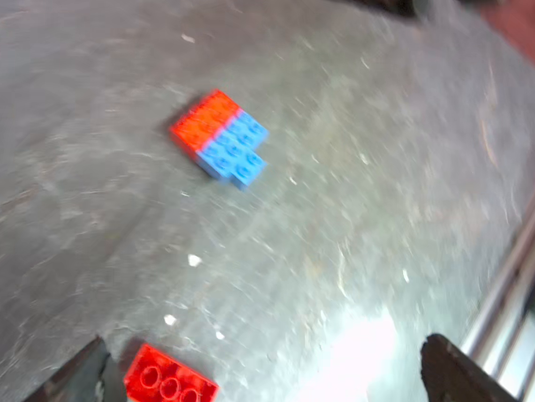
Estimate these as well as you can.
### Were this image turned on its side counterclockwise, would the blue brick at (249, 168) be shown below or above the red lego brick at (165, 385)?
above

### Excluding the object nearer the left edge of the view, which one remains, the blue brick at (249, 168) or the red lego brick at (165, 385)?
the blue brick

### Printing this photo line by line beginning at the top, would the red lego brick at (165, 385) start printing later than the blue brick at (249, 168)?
yes

